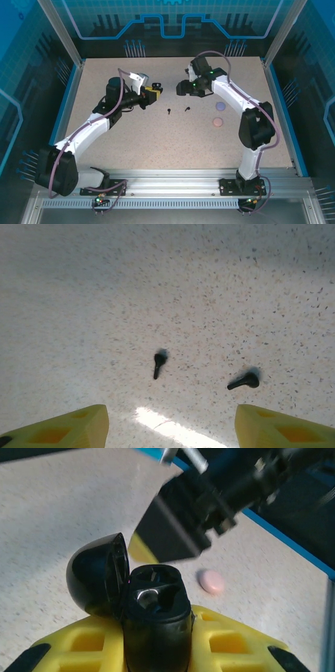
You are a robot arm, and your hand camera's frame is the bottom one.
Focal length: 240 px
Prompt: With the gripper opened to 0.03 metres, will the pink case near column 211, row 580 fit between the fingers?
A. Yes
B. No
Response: B. No

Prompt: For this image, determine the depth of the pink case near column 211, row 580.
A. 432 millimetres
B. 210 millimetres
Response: A. 432 millimetres

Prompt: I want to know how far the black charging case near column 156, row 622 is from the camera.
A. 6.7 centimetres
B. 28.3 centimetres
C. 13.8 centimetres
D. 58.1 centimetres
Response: A. 6.7 centimetres

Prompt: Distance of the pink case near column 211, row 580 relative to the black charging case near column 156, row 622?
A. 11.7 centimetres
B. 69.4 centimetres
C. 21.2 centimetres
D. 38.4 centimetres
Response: D. 38.4 centimetres

